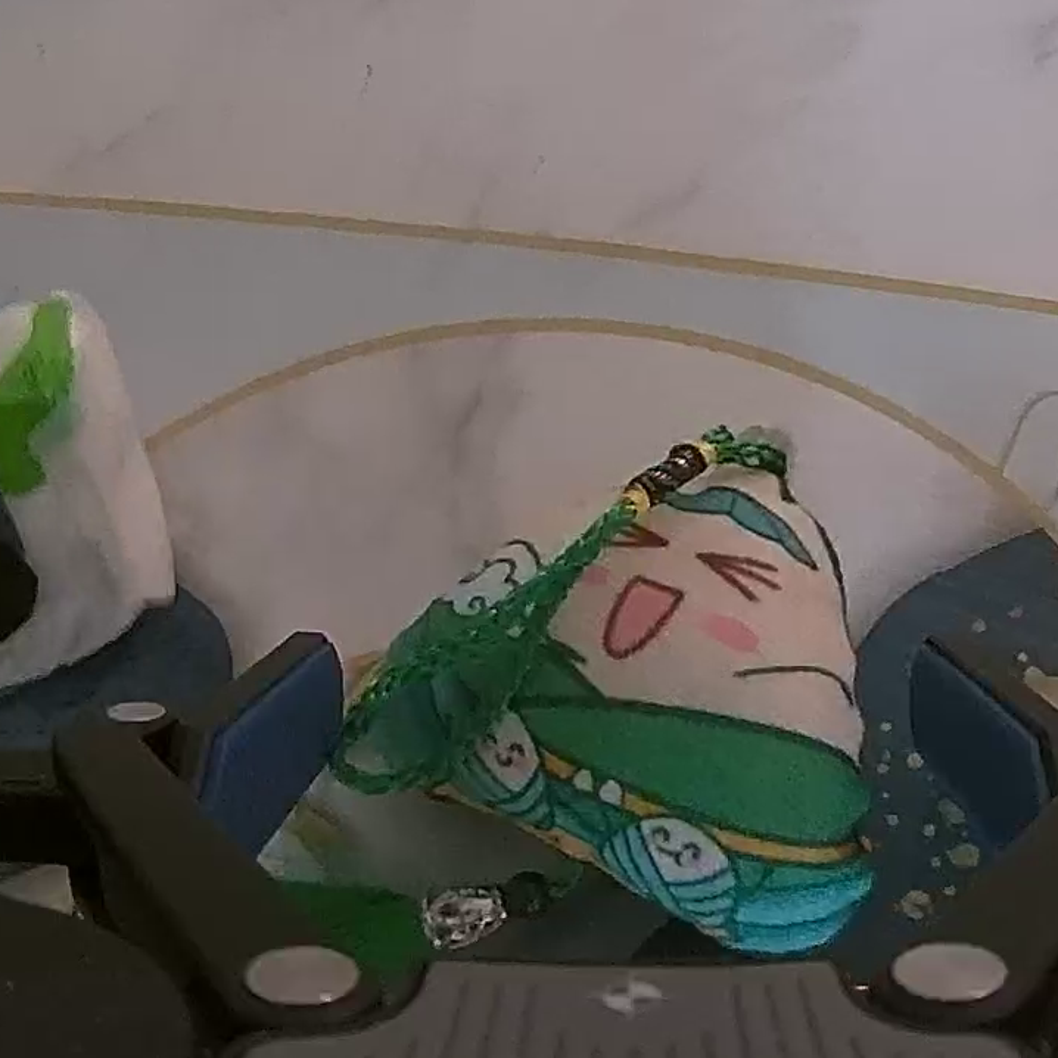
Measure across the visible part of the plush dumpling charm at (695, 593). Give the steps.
True span ≈ 6.6 cm
Edges: (581, 863), (764, 434)
Span in pixels = √((764 − 581)² + (863 − 434)²) = 466 px
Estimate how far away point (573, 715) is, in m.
0.139
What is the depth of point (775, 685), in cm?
13.7
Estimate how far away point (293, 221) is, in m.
0.247
